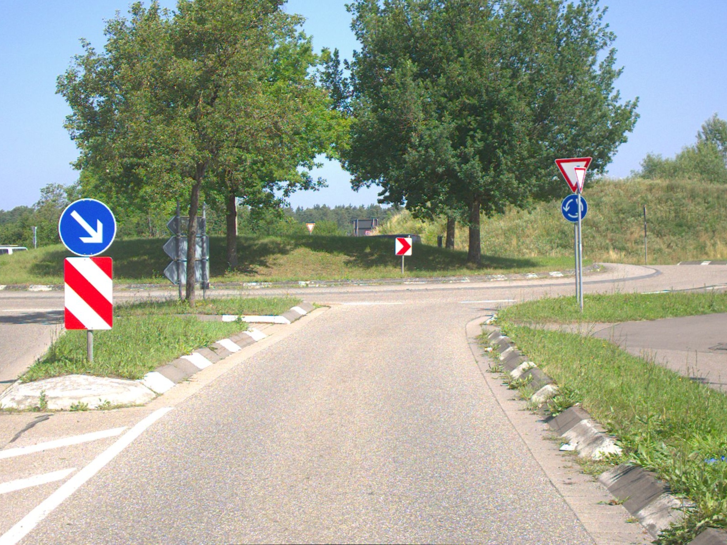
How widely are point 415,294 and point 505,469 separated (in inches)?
1163

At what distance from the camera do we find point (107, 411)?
13896mm

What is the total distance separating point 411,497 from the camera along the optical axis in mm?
9342

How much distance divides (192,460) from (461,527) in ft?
9.68

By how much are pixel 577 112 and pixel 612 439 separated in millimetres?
35829

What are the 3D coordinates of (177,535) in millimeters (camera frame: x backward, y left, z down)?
(-8059, 963, 1357)

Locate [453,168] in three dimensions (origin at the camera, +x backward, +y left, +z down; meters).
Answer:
(-46.10, -2.65, -3.07)

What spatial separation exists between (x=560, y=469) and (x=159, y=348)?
8.63 metres

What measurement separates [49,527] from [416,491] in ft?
8.06

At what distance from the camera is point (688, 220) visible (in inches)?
3141

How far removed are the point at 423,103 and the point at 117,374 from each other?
1251 inches

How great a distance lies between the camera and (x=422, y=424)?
1312 centimetres

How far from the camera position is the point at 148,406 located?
14.4 m

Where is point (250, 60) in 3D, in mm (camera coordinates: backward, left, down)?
(-29281, 2134, -3971)

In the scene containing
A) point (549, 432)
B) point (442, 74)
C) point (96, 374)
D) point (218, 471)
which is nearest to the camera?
point (218, 471)

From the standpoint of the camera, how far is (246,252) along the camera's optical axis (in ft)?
152

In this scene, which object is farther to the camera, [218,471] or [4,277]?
[4,277]

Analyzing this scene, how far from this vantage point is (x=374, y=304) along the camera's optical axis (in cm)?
3607

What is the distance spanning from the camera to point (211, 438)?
39.5ft

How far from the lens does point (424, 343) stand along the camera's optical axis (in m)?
24.3

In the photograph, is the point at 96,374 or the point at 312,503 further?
the point at 96,374

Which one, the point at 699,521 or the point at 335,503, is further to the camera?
the point at 335,503

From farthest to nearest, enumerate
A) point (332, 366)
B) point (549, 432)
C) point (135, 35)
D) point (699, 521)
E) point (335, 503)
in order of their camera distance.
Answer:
point (135, 35)
point (332, 366)
point (549, 432)
point (335, 503)
point (699, 521)
